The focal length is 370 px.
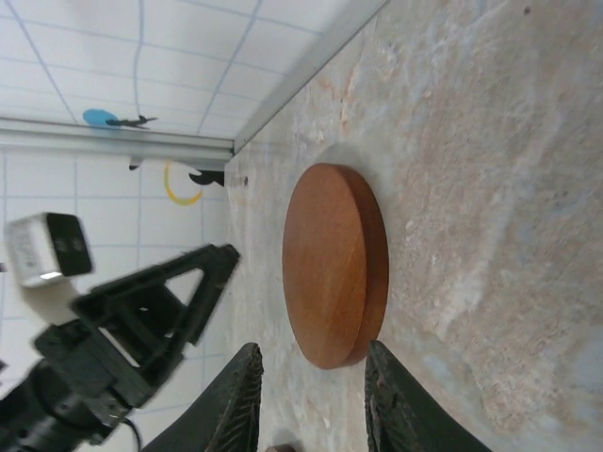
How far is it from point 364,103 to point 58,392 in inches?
9.17

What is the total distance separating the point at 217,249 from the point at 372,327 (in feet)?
0.339

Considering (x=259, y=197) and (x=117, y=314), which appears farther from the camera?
(x=259, y=197)

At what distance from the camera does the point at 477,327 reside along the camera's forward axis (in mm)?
113

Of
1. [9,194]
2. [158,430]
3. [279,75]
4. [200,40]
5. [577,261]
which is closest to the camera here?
[577,261]

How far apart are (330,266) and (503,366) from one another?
0.093 meters

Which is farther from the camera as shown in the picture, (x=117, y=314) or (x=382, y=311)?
(x=117, y=314)

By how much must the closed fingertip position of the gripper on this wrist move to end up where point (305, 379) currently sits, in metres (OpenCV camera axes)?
(-0.002, 0.066, 0.146)

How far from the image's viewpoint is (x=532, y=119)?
0.097 meters

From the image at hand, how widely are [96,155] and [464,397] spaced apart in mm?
556

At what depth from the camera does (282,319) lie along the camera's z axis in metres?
0.287

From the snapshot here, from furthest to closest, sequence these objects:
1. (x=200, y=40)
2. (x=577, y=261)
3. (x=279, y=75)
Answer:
(x=279, y=75), (x=200, y=40), (x=577, y=261)

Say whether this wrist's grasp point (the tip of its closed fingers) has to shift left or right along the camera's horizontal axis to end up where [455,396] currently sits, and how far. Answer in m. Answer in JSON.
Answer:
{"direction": "right", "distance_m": 0.048}

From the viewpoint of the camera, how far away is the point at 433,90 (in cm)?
13.3

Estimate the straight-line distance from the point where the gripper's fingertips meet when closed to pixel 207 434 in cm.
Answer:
4.4

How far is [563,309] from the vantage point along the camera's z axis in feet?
0.291

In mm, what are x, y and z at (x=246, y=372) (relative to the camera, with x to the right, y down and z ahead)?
(-12, 30, 75)

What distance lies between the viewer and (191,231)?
57.6 cm

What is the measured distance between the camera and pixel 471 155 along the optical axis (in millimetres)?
116

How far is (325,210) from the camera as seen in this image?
0.189 m

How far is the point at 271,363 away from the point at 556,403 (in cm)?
25.0

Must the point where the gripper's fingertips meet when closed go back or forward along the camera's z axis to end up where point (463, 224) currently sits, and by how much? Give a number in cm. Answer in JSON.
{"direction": "forward", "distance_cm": 2.4}

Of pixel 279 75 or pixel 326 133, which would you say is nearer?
pixel 326 133

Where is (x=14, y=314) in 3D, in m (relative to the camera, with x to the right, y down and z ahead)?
(-0.390, 0.119, 0.489)

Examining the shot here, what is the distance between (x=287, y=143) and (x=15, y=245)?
0.187 m

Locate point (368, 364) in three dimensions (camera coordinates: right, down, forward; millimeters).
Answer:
(15, 32, 85)

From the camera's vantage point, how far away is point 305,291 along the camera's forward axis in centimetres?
21.3
